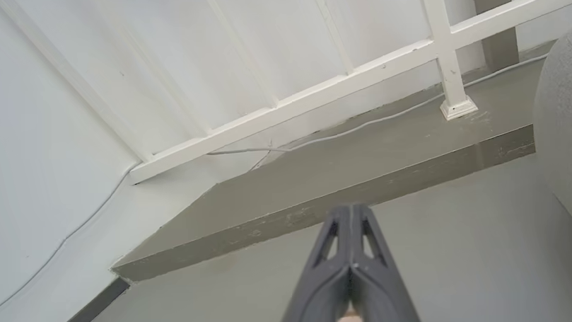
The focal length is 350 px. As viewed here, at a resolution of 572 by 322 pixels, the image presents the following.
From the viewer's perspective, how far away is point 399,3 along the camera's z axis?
897mm

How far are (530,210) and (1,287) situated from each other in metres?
1.20

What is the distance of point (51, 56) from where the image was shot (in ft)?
2.78

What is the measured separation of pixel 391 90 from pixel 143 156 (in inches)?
27.93

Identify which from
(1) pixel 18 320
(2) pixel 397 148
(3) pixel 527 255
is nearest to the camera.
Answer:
(3) pixel 527 255

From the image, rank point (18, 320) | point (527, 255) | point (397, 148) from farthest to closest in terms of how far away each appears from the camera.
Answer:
point (18, 320) → point (397, 148) → point (527, 255)

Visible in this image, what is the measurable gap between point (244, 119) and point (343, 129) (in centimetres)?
29.6

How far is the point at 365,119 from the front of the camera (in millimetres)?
993

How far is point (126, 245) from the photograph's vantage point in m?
1.04

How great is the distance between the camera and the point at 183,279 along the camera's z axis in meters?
0.94

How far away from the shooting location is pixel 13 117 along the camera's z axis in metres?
0.85

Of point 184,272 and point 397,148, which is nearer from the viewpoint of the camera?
point 397,148

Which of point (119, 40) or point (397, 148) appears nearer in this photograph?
point (397, 148)

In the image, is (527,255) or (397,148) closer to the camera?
(527,255)

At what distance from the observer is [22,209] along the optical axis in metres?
0.89

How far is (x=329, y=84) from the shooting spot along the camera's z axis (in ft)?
2.60

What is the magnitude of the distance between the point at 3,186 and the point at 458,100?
1068 millimetres

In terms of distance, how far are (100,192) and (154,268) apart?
250 millimetres

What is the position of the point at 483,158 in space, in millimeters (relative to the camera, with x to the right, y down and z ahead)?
(417, -8, 681)

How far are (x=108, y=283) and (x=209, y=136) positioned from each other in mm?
529

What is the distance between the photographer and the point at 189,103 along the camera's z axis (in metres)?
0.88

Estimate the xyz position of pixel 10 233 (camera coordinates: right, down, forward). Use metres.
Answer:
(-0.650, 0.174, 0.889)

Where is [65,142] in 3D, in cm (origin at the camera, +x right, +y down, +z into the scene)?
(-52.8, -4.3, 91.5)
